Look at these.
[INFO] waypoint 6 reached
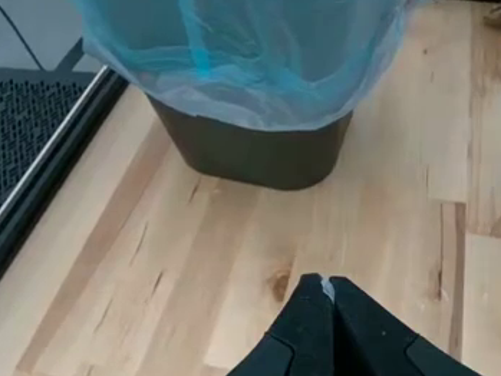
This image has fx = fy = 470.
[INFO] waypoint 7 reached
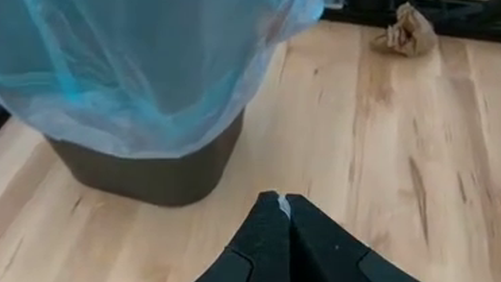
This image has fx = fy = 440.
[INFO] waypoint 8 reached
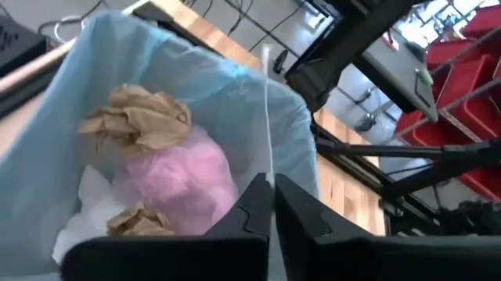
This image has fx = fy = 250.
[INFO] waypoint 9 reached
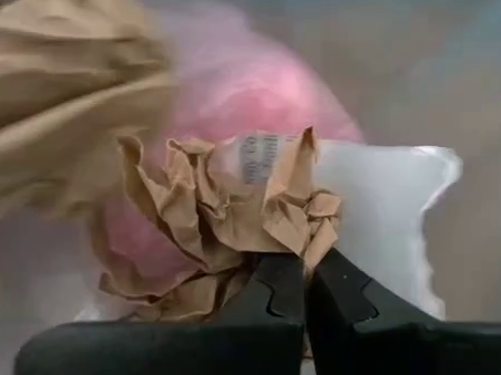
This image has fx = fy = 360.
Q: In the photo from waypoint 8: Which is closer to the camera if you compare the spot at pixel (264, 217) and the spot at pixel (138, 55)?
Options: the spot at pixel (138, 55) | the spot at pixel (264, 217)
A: the spot at pixel (264, 217)
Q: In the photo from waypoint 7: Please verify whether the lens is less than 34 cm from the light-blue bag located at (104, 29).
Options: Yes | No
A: Yes
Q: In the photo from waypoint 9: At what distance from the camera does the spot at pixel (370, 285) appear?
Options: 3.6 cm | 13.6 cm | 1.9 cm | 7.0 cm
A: 7.0 cm
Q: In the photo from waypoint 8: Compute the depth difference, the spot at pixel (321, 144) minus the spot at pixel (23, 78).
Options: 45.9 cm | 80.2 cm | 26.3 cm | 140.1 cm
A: 26.3 cm
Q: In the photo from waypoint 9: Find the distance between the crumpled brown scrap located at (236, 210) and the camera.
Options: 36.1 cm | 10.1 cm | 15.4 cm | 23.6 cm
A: 10.1 cm
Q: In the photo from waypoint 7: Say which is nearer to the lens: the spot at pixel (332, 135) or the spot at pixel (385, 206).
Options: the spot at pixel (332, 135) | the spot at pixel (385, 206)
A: the spot at pixel (385, 206)
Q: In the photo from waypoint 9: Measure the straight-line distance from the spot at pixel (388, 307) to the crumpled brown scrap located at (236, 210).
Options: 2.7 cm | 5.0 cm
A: 5.0 cm
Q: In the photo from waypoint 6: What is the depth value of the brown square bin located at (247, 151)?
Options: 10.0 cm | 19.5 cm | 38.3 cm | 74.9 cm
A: 38.3 cm
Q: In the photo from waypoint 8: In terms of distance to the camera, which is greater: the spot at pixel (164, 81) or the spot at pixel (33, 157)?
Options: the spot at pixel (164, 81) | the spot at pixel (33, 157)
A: the spot at pixel (164, 81)
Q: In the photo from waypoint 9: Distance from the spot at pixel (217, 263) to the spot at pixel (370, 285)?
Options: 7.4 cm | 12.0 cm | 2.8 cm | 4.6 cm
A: 4.6 cm
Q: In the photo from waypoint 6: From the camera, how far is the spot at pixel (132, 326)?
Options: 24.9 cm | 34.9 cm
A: 34.9 cm
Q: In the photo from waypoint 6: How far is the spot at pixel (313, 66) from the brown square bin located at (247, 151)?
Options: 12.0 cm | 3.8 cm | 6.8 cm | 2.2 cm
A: 12.0 cm
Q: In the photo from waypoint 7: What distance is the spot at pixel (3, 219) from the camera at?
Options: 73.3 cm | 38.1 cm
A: 38.1 cm
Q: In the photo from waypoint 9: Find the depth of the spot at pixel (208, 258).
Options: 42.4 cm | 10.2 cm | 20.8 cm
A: 10.2 cm
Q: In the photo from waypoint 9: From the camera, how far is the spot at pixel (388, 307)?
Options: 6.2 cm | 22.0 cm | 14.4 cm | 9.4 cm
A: 6.2 cm
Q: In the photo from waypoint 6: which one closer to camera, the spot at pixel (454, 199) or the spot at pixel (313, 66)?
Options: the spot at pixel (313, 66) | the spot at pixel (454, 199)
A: the spot at pixel (313, 66)
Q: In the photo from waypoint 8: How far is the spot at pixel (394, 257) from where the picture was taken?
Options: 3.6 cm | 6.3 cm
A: 3.6 cm
